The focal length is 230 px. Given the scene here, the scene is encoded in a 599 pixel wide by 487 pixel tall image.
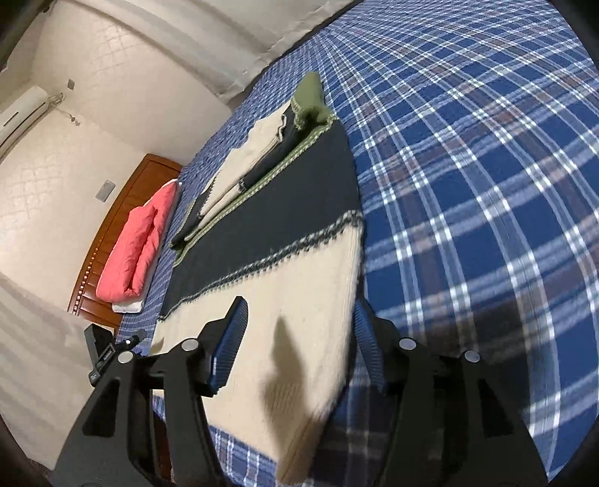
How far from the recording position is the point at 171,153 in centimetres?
147.1

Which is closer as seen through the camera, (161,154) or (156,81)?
(156,81)

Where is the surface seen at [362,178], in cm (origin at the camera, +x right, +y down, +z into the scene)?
(4.7, -4.9, 17.2)

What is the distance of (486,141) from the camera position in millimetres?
101

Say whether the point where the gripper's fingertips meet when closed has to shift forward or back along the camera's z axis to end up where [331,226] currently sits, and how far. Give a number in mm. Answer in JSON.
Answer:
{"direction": "forward", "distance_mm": 36}

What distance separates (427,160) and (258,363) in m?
0.19

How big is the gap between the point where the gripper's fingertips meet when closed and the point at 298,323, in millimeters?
24

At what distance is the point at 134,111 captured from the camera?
1128 mm

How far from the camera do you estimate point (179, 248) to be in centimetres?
48.3

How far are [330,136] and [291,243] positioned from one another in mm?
117

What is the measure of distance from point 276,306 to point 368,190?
0.357ft

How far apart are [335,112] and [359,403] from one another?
0.956ft

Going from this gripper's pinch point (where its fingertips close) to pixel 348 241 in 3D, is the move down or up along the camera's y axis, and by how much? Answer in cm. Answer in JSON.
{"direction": "up", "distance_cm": 3.7}

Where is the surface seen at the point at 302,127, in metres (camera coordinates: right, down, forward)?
(0.001, -0.140, 0.262)

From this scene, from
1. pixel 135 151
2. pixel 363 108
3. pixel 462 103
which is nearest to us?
pixel 462 103

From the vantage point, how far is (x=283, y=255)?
0.19 meters

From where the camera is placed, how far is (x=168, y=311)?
0.39m

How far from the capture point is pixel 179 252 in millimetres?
486

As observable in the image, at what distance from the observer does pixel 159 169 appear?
142.7 cm

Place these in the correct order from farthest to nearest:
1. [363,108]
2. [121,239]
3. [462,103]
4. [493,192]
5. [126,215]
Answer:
1. [126,215]
2. [121,239]
3. [363,108]
4. [462,103]
5. [493,192]

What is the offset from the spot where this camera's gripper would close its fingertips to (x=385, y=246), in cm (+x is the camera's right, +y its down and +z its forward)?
(4.8, -3.4, 0.4)

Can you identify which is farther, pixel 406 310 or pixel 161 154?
pixel 161 154

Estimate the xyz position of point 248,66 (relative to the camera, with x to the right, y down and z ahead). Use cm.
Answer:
(-28.3, -94.2, 96.9)

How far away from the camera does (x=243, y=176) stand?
339mm

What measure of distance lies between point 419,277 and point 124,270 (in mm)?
996

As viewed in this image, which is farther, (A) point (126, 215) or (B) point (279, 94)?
(A) point (126, 215)

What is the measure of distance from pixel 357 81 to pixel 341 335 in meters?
0.30
